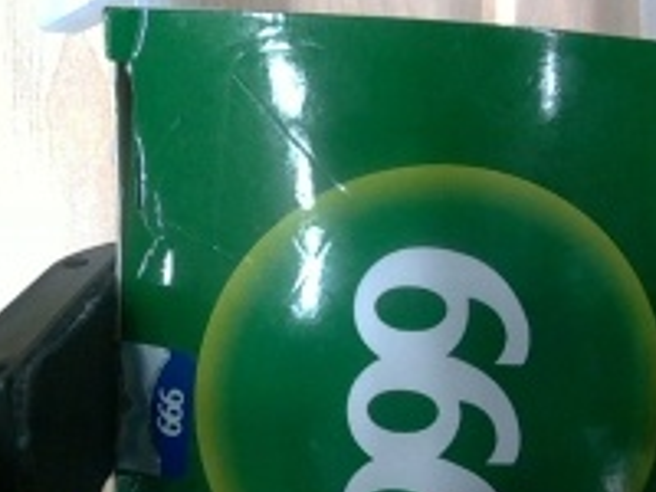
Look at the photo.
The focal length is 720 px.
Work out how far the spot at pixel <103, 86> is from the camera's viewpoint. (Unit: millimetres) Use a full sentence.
The distance from the camera to the spot at pixel <103, 86> is 257 millimetres.
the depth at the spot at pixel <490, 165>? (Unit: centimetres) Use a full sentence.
Seen from the camera, the spot at pixel <490, 165> lies at a depth of 7.6 centimetres.
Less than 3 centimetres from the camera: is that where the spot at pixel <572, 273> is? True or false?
False.
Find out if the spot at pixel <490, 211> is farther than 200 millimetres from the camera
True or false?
False.
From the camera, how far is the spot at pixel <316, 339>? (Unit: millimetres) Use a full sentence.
The camera sees the spot at pixel <316, 339> at a depth of 79 millimetres.
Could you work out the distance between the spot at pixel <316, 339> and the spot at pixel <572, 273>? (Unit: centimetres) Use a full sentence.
A string stretched from the spot at pixel <316, 339> to the spot at pixel <572, 273> would measure 2.9 centimetres.
